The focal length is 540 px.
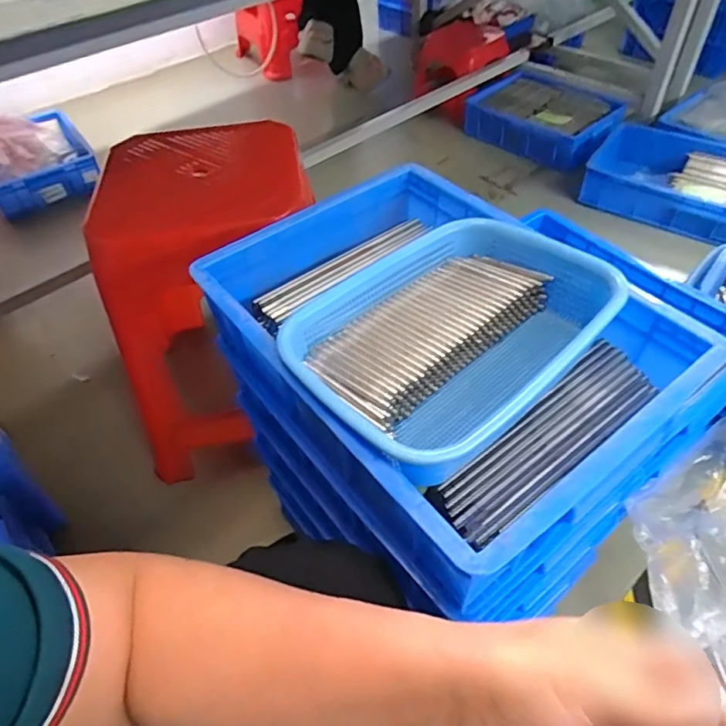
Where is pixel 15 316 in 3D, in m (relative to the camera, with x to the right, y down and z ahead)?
(-0.705, -0.095, 1.094)

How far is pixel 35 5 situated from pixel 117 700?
455mm

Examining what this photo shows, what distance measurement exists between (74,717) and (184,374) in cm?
90.7

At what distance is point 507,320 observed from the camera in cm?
53.6

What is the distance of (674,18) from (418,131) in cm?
71.7

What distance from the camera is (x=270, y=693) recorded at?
0.286m

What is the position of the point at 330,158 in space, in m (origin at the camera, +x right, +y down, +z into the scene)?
(-0.087, -0.554, 1.466)

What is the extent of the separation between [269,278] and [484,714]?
456mm

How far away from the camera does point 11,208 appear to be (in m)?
1.441

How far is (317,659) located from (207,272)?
38.0cm

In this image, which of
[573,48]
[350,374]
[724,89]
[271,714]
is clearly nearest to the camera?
[271,714]

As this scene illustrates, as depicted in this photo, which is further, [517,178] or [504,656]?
[517,178]

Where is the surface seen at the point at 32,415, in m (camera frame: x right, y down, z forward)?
(-0.656, 0.105, 1.072)

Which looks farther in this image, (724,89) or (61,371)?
(724,89)

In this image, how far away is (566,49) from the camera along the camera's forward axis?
2.067 metres

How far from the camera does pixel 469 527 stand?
417 millimetres

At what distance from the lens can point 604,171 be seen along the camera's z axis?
135.7 centimetres

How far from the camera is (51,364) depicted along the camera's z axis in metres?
1.101

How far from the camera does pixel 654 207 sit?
1.330m

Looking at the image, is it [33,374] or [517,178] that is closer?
[33,374]

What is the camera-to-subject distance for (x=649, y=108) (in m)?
1.566

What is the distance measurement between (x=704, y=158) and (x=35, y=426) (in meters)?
1.696

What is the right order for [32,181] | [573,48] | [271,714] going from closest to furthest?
[271,714] → [32,181] → [573,48]
